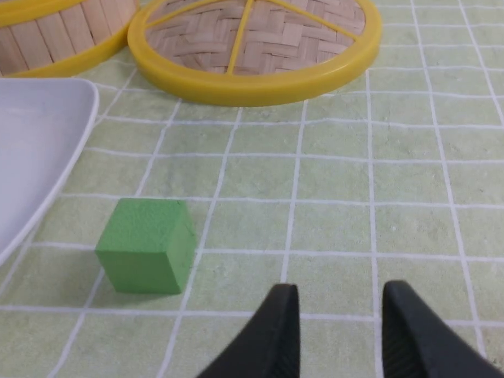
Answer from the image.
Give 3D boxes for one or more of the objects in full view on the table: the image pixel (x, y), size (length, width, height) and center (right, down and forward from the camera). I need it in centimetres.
1. green cube: [146, 246], [3.7, 3.4, 3.5], [-4.9, 3.1, 26.3] cm

